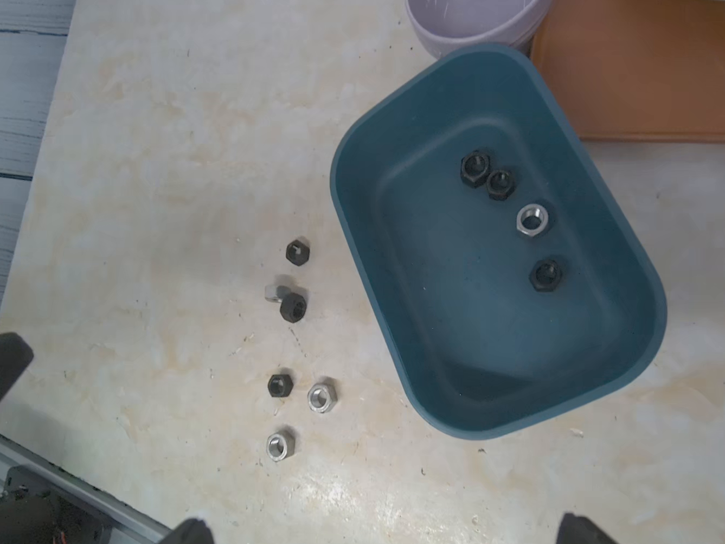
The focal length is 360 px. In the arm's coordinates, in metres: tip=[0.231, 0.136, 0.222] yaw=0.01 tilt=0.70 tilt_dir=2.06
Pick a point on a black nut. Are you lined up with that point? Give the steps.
Black nut: at (475, 167)
Where the gripper would land if lowered vertically: (472, 437)
Error right in the picture ≈ 0.000 m
Error up in the picture ≈ 0.198 m
Picture right, in the arm's axes = (cos(yaw), sin(yaw)) = (cos(0.01), sin(0.01)) = (1.000, 0.010)
Picture up, in the arm's axes = (-sin(yaw), cos(yaw)) = (-0.010, 1.000)
Move = error right × picture right + error up × picture up = 0.000 × (1.000, 0.010) + 0.198 × (-0.010, 1.000) = (-0.002, 0.198) m
Target = tip + move = (0.231, 0.136) + (-0.002, 0.198) = (0.229, 0.334) m
Length of the move = √((-0.002)² + 0.198²) = 0.198 m
Lined up (within 0.02 m)? 0.198 ≥ 0.02, so no
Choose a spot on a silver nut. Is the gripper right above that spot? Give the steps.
Silver nut: at (323, 394)
Where the gripper would land if lowered vertically: (472, 437)
Error right in the picture ≈ -0.146 m
Error up in the picture ≈ 0.018 m
Picture right, in the arm's axes = (cos(yaw), sin(yaw)) = (cos(0.01), sin(0.01)) = (1.000, 0.010)
Picture up, in the arm's axes = (-sin(yaw), cos(yaw)) = (-0.010, 1.000)
Move = error right × picture right + error up × picture up = -0.146 × (1.000, 0.010) + 0.018 × (-0.010, 1.000) = (-0.146, 0.017) m
Target = tip + move = (0.231, 0.136) + (-0.146, 0.017) = (0.085, 0.153) m
Length of the move = √((-0.146)² + 0.017²) = 0.147 m
Lined up (within 0.02 m)? 0.147 ≥ 0.02, so no
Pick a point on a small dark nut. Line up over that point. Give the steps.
Small dark nut: at (280, 384)
Where the gripper would land if lowered vertically: (472, 437)
Error right in the picture ≈ -0.195 m
Error up in the picture ≈ 0.026 m
Picture right, in the arm's axes = (cos(yaw), sin(yaw)) = (cos(0.01), sin(0.01)) = (1.000, 0.010)
Picture up, in the arm's axes = (-sin(yaw), cos(yaw)) = (-0.010, 1.000)
Move = error right × picture right + error up × picture up = -0.195 × (1.000, 0.010) + 0.026 × (-0.010, 1.000) = (-0.195, 0.024) m
Target = tip + move = (0.231, 0.136) + (-0.195, 0.024) = (0.036, 0.160) m
Length of the move = √((-0.195)² + 0.024²) = 0.196 m
Lined up before the move (within 0.02 m)? 0.196 ≥ 0.02, so no
